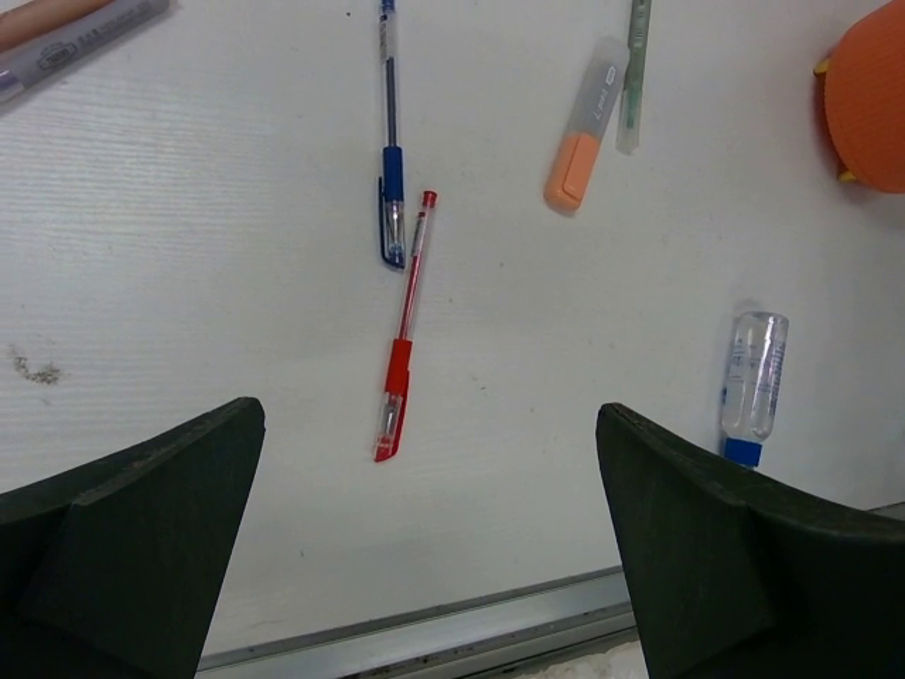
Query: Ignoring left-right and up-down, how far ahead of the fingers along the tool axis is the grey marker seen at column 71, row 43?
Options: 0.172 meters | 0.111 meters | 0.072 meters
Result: 0.172 meters
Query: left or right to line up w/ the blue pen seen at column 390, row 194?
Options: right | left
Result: left
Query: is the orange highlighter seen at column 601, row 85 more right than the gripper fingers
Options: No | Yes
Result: Yes
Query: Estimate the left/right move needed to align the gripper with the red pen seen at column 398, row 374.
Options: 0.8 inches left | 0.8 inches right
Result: 0.8 inches left
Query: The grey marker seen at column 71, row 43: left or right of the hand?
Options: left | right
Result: left
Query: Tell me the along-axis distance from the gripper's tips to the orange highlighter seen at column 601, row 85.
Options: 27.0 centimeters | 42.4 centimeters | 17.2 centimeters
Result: 27.0 centimeters
